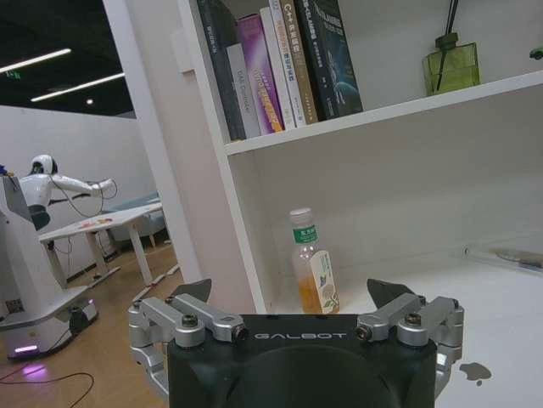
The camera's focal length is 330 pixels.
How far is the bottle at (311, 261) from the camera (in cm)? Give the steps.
True span ≈ 6.6 cm
Endpoints: (293, 265), (329, 258)
Apparent span = √((329 − 293)² + (265 − 258)²) = 37 px
Depth = focal length × true span ÷ apparent span = 330 × 6.6 ÷ 37 = 58.9 cm
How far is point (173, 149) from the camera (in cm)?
79.9
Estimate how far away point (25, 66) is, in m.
6.063
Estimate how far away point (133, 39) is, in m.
0.748
